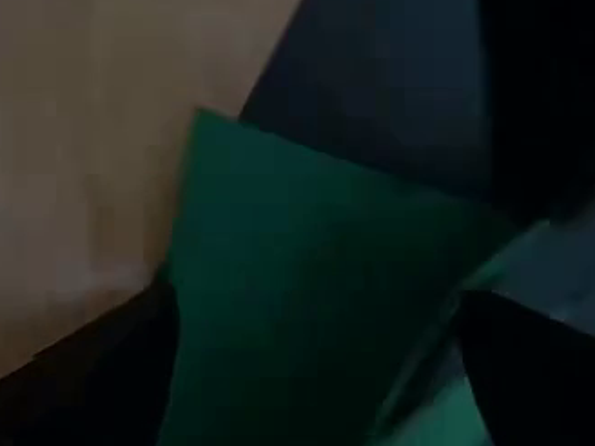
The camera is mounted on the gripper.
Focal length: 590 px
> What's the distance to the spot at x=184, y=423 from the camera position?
About 125 millimetres from the camera.
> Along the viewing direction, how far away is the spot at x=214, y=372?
About 129 millimetres from the camera.
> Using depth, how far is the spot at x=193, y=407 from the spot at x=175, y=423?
I'd say 5 millimetres.
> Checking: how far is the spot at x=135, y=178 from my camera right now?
Approximately 126 millimetres.
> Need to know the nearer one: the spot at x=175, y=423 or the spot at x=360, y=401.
The spot at x=175, y=423, I think.
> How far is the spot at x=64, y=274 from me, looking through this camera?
Depth: 116 millimetres.
